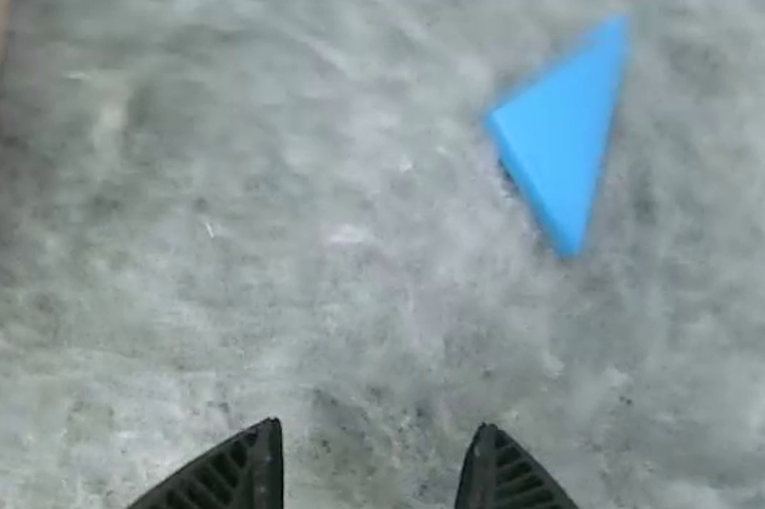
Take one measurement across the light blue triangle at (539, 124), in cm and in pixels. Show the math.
Actual size ≈ 2.5 cm
Edge pixels: (490, 113), (609, 140)
Apparent size = √((609 - 490)² + (140 - 113)²) = 122 px
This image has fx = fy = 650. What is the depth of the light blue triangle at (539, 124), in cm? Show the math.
Depth = focal length · actual size / apparent size = 650 · 2.5 / 122 = 13.3 cm
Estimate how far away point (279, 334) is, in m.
0.139
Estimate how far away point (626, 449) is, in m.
0.145
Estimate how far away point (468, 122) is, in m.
0.137
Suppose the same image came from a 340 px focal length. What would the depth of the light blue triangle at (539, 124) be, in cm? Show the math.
Depth = focal length · actual size / apparent size = 340 · 2.5 / 122 = 7.0 cm
